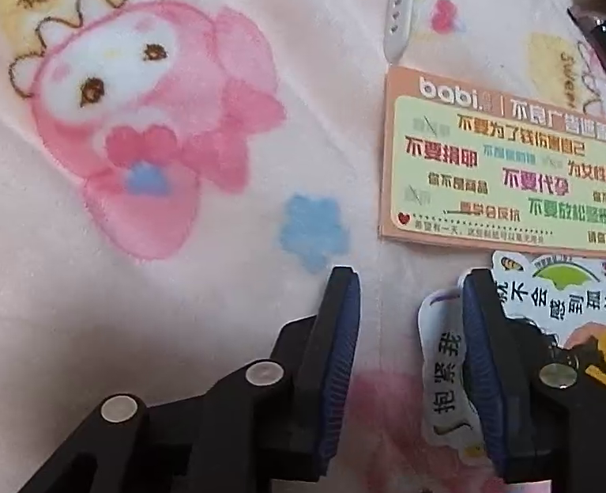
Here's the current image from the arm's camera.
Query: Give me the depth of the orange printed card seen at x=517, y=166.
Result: It's 5.6 in away.
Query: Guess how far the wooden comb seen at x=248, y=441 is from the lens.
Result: I don't see any wooden comb in this image.
